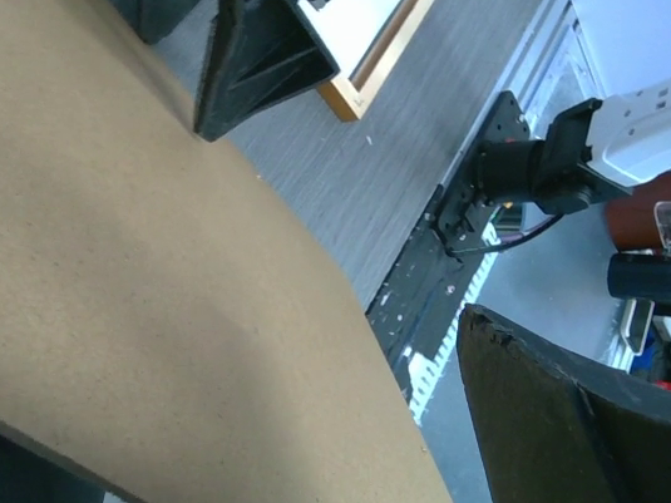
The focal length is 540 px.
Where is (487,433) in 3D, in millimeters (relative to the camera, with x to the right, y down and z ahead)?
(34, 40, 122)

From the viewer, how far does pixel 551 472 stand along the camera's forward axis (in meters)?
0.092

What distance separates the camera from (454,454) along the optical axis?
583 millimetres

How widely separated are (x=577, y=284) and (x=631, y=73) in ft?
0.988

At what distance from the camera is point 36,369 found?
0.088 metres

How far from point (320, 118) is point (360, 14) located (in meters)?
0.099

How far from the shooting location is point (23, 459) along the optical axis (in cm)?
8.4

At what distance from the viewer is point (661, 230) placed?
0.788m

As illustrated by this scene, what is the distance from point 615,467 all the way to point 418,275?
1.492 feet

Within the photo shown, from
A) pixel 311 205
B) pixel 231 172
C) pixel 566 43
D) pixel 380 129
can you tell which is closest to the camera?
pixel 231 172

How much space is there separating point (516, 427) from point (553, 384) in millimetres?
20

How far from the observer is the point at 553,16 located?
0.689 meters

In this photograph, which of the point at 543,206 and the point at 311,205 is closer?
the point at 311,205

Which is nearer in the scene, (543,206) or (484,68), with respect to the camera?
(543,206)

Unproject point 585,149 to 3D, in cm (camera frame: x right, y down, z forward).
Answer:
(21.0, -8.6, 46.3)

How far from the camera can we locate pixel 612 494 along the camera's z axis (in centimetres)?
7.4

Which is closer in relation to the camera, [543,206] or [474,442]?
[543,206]

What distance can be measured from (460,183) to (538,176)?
7.5 centimetres

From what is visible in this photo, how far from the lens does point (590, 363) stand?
9.9 centimetres

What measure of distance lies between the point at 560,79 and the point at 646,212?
0.238 meters

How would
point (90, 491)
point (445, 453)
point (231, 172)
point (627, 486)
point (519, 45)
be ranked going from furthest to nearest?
point (519, 45) > point (445, 453) > point (231, 172) > point (90, 491) > point (627, 486)

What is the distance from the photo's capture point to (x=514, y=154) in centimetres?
53.9

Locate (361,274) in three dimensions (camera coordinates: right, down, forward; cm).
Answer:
(2.2, 1.9, 47.4)
